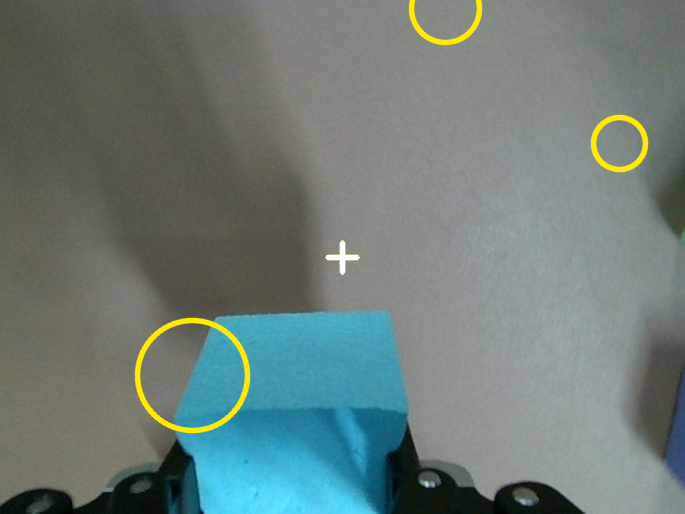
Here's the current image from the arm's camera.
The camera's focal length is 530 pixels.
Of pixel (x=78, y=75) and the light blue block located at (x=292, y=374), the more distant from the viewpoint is pixel (x=78, y=75).
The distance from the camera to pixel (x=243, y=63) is 0.220 meters.
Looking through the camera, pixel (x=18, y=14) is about 0.215 meters away.
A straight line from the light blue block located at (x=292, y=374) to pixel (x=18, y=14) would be 0.197 meters long.
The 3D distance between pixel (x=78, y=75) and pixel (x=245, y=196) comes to 0.089 meters.
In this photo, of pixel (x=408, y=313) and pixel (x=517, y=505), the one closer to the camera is pixel (x=517, y=505).
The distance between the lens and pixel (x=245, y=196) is 0.236 meters.
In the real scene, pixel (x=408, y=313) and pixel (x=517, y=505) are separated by 0.146 meters, point to point.
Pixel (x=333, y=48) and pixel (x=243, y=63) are 0.039 meters apart.
